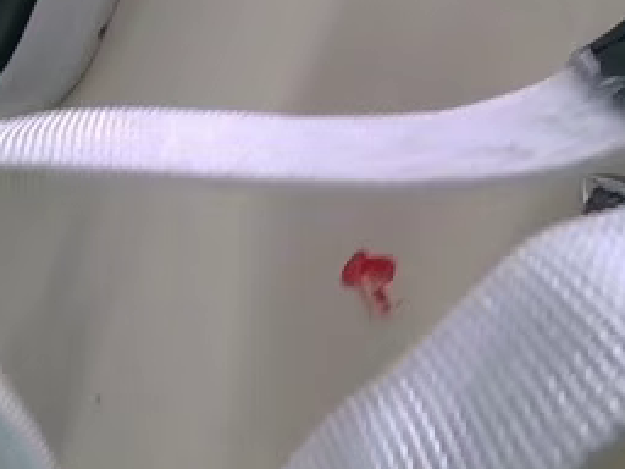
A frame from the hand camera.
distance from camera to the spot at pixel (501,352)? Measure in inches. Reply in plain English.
The distance between the lens and the spot at pixel (501,352) is 3in.

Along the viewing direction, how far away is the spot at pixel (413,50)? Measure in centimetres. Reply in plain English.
The distance from the camera to the spot at pixel (413,50) is 17cm.

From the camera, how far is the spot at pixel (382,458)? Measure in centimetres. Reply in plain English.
Looking through the camera, the spot at pixel (382,458) is about 9cm away.

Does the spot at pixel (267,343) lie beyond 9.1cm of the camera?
yes

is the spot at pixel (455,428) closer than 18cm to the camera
yes

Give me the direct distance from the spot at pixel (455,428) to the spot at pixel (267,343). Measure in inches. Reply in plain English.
The estimated distance from the spot at pixel (267,343) to the spot at pixel (455,428) is 4in.

